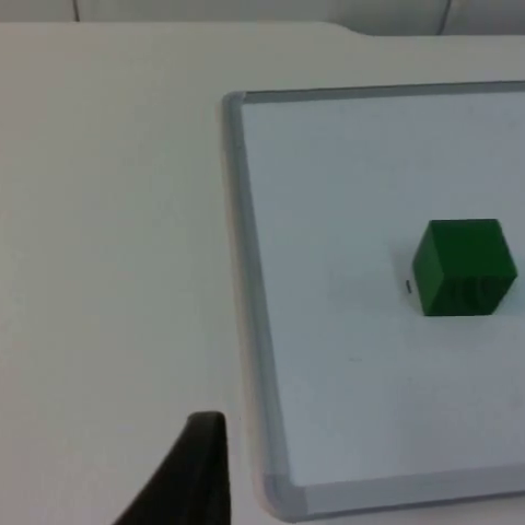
Width-wise, the matte green cube comes in at 7.1 cm.
The distance from the bare white counter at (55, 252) to the matte green cube at (464, 268) is 29.0 cm.
